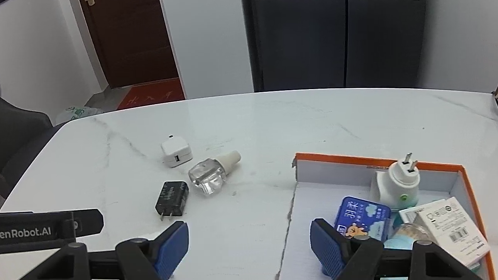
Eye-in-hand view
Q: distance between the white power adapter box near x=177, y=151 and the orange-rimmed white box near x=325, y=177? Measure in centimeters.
~21.7 cm
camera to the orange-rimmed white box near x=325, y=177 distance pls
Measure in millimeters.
~365 mm
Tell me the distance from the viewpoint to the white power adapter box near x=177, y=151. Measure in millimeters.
~426 mm
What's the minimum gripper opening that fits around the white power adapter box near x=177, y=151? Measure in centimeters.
~4.2 cm
